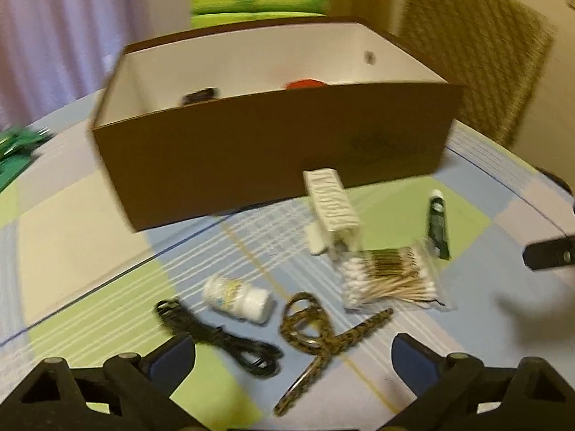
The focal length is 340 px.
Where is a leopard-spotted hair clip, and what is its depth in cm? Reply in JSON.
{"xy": [323, 338], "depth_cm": 23.2}
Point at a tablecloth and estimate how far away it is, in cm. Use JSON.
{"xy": [69, 247], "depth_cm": 29.0}
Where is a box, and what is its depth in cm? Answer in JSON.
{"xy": [272, 145], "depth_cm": 27.2}
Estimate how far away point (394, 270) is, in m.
0.25
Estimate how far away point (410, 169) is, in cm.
34.4
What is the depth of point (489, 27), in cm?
59.8
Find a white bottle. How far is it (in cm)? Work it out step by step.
Location: (237, 294)
Edge pixels: (204, 285), (271, 312)
Size in pixels = √((271 - 204)² + (312 - 285)²) = 72 px
Physical size ≈ 5.2 cm
Distance from the camera = focal length × physical size / size in pixels = 340 × 5.2 / 72 = 24.6 cm
